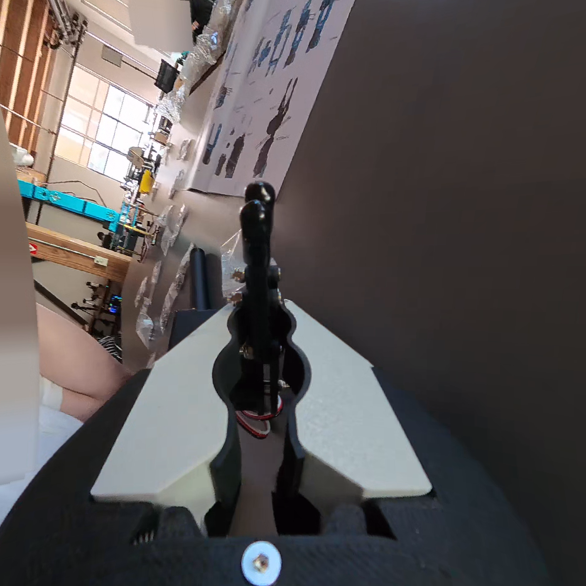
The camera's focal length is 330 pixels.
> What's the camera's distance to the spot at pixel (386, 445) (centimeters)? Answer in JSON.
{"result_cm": 7.1}
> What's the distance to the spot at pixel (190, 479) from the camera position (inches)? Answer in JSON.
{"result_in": 2.4}
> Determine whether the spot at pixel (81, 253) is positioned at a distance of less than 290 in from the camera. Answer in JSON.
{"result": true}
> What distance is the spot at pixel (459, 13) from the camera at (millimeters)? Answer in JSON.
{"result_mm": 151}
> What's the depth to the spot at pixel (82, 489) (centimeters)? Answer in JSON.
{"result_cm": 5.7}
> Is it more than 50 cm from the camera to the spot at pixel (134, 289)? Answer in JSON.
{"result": true}
